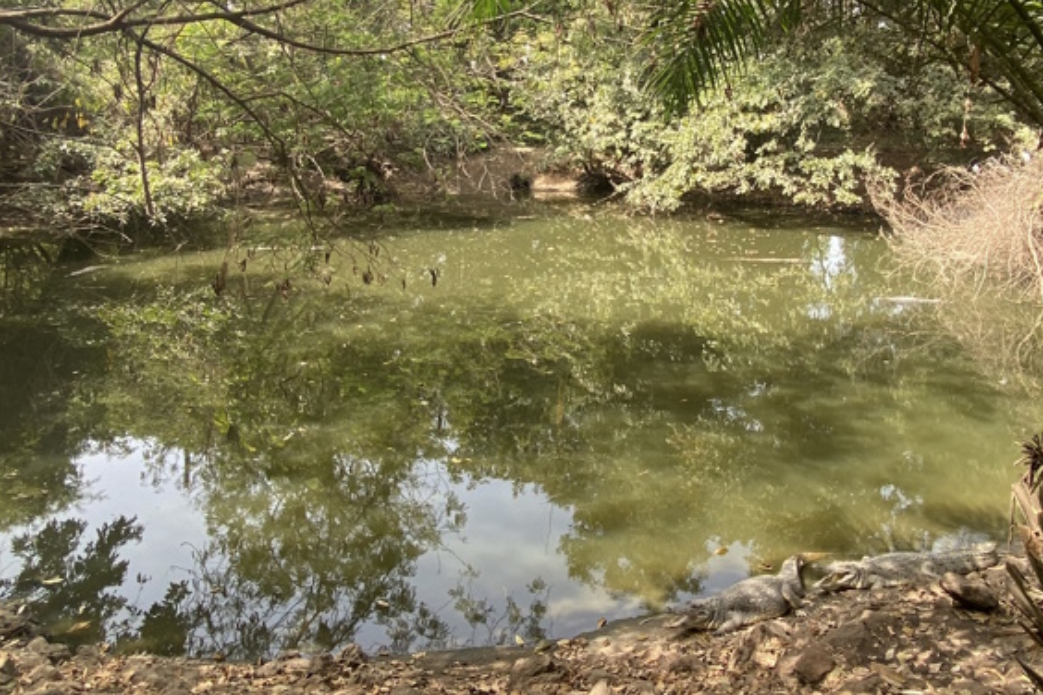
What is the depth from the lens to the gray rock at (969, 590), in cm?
303.7
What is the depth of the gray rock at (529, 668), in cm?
315.4
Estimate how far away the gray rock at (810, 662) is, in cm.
270.0
